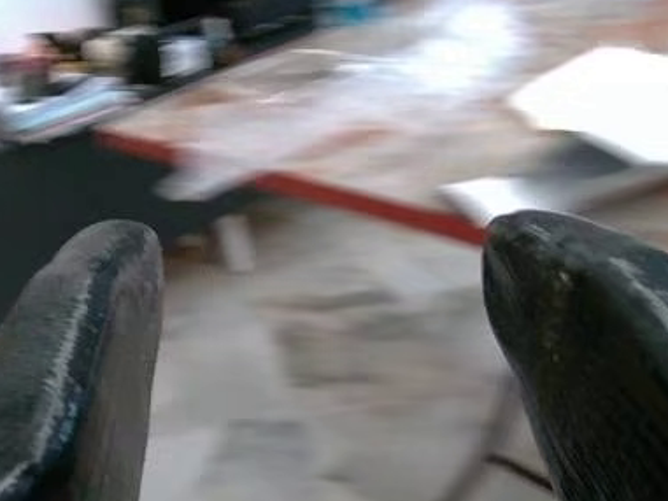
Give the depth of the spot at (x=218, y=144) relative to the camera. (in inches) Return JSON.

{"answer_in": 22.6}

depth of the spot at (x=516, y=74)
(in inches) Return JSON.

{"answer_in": 23.7}

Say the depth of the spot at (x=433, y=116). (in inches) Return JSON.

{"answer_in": 21.4}

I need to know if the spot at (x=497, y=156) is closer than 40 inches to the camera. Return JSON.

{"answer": true}

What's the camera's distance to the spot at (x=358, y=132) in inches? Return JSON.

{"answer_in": 21.3}

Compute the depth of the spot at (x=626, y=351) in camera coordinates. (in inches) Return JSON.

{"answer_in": 2.7}

